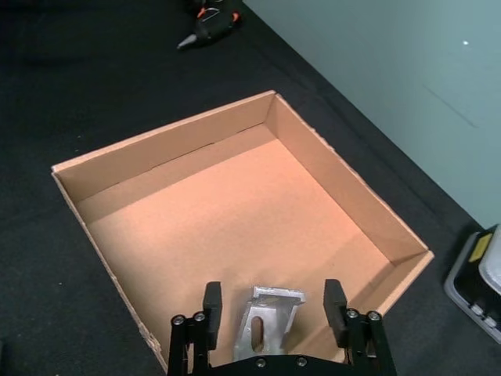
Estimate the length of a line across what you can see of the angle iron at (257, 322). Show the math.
True span ≈ 3.2 cm
Edge pixels: (241, 317), (287, 332)
Span in the image = √((287 - 241)² + (332 - 317)²) = 48 px
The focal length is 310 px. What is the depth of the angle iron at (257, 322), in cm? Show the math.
Distance = focal length × true span / span in the image = 310 × 3.2 / 48 = 20.7 cm
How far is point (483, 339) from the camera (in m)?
0.255
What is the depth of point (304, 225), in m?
0.269
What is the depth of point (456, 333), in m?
0.252
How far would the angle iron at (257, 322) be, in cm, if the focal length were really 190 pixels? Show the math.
Distance = focal length × true span / span in the image = 190 × 3.2 / 48 = 12.7 cm
